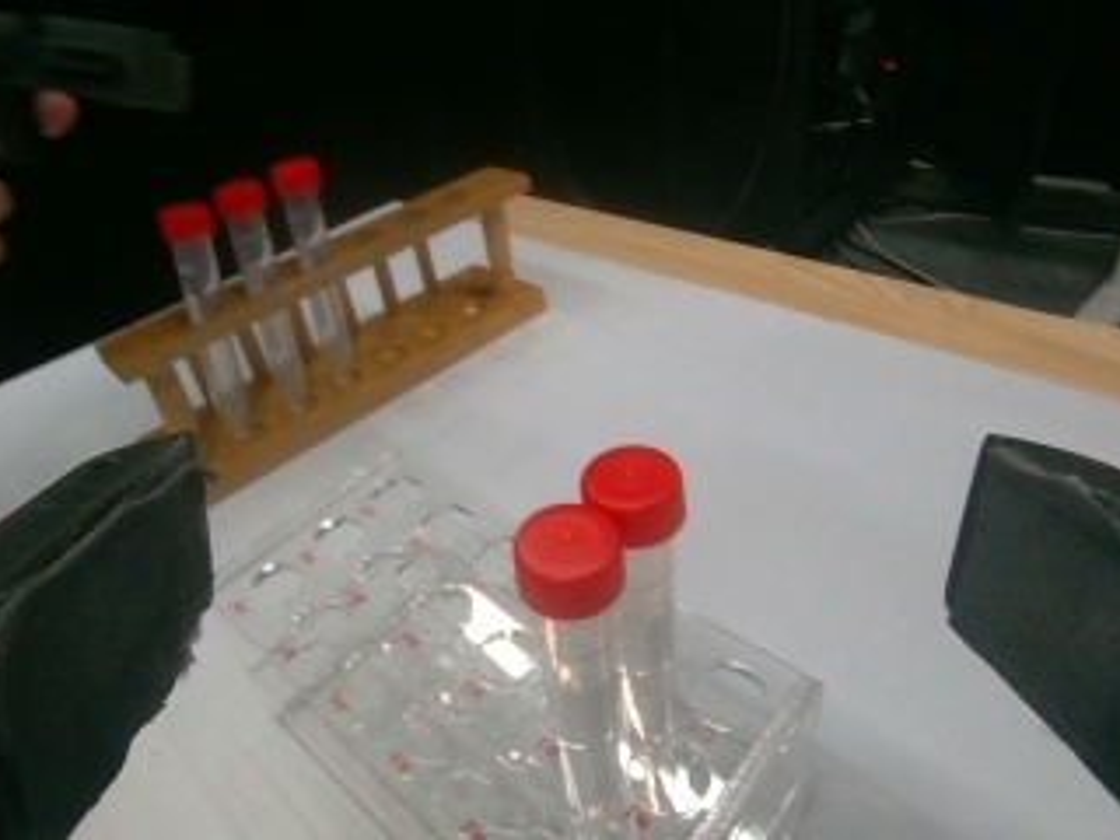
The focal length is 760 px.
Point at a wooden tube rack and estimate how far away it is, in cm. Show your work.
Location: (435, 323)
Opposite edges: (163, 417), (508, 245)
Size in pixels = √((508 - 163)² + (417 - 245)²) = 385 px
True size ≈ 21.6 cm
Depth = focal length × true size / size in pixels = 760 × 21.6 / 385 = 42.6 cm
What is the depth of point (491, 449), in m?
0.372
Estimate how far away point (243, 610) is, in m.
0.216
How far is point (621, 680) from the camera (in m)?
0.179
